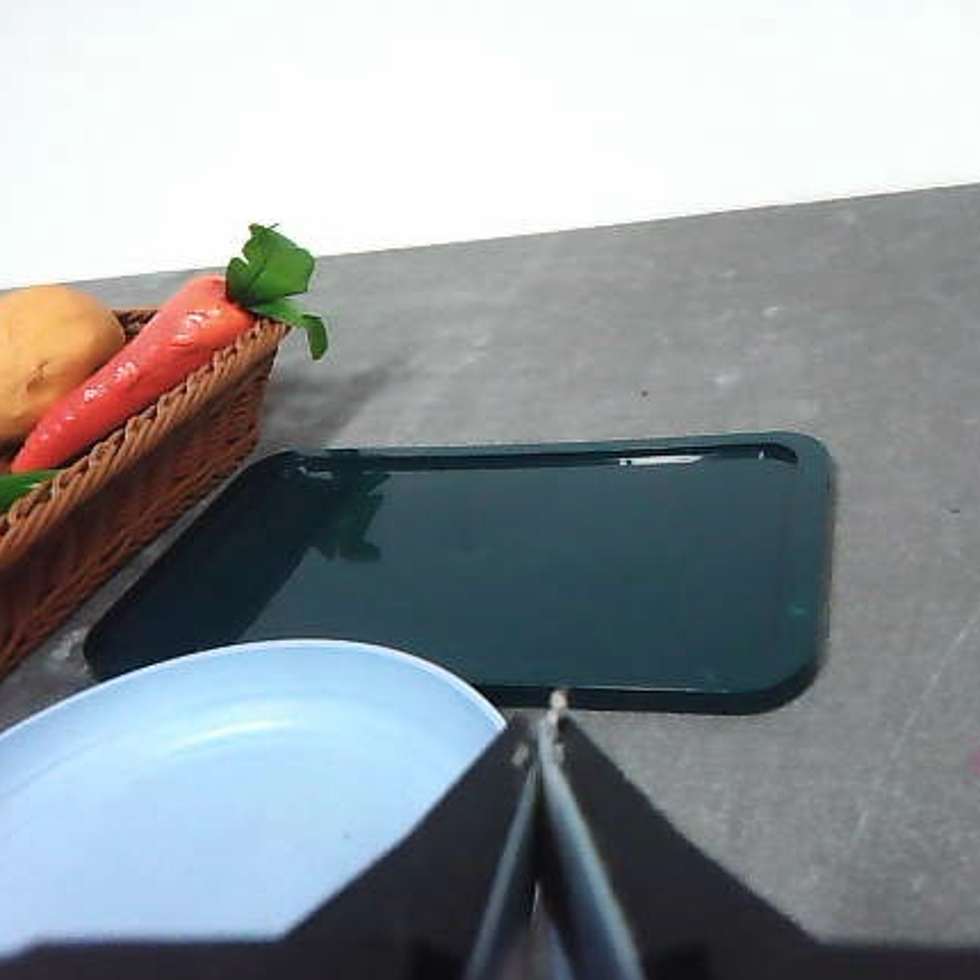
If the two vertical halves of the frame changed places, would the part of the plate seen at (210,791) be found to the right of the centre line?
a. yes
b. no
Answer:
a
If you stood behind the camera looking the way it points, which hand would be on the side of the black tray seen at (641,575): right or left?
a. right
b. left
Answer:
a
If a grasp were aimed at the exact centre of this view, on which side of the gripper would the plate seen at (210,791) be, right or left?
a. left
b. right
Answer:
a
